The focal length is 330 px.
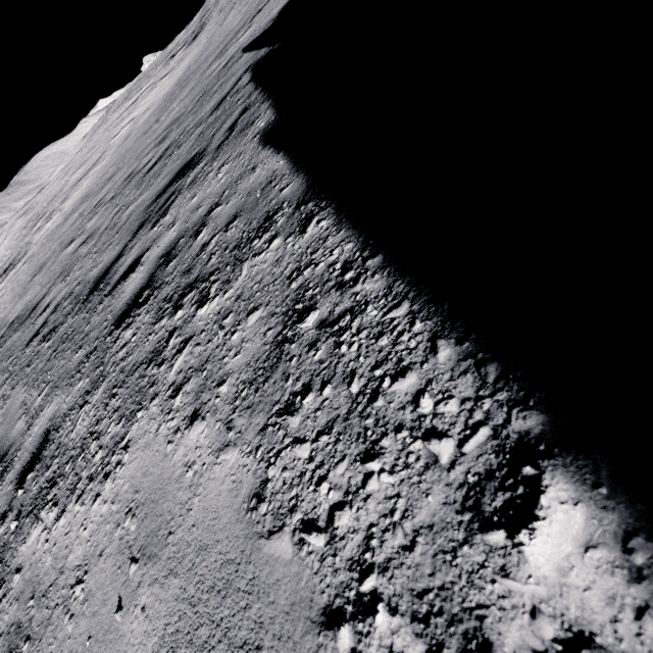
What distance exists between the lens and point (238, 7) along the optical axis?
14477 mm

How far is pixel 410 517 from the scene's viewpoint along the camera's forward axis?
2.17 feet

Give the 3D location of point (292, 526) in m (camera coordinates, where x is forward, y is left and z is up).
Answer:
(0.82, 0.09, -0.50)

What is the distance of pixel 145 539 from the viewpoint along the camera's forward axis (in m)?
1.17

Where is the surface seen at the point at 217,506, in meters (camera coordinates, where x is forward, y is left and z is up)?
(1.01, 0.34, -0.56)

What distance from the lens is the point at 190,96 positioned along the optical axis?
974cm

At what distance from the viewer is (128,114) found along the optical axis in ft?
67.9

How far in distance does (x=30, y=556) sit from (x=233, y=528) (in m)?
1.61

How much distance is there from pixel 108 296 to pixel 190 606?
3539mm

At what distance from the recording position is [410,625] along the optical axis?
1.91ft

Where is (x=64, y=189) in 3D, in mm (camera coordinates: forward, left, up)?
(19594, 15706, 8235)

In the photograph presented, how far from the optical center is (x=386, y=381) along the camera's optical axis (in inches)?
33.8

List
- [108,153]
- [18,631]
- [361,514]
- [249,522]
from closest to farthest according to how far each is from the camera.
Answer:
[361,514]
[249,522]
[18,631]
[108,153]

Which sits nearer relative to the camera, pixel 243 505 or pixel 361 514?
pixel 361 514

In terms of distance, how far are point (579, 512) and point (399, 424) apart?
35 cm

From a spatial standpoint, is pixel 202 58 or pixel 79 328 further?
pixel 202 58

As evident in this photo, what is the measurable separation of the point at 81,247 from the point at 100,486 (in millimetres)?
7597

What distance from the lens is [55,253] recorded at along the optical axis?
9516 millimetres

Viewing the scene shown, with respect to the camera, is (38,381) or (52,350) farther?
(52,350)

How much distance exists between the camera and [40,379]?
3.61 metres

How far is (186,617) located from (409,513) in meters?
0.73

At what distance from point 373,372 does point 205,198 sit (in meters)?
2.90

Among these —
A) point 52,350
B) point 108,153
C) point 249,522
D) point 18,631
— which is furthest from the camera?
point 108,153
